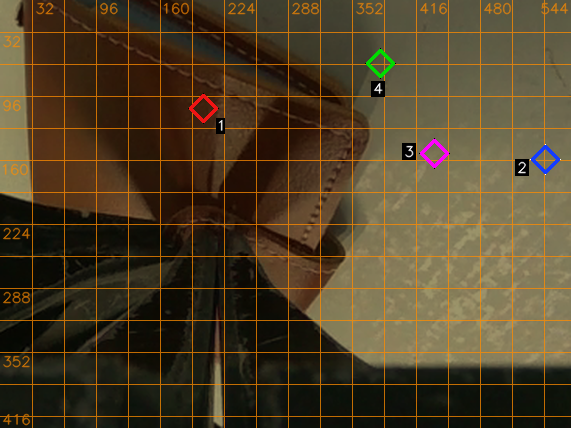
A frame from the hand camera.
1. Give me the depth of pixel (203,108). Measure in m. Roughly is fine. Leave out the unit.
0.13
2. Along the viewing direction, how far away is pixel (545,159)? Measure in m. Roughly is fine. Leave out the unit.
0.12
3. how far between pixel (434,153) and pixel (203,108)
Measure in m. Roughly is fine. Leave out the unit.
0.05
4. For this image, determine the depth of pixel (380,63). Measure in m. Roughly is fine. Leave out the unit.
0.12
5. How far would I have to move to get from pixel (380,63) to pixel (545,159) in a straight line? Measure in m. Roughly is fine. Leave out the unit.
0.03
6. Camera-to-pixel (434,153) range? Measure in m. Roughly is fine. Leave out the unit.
0.13
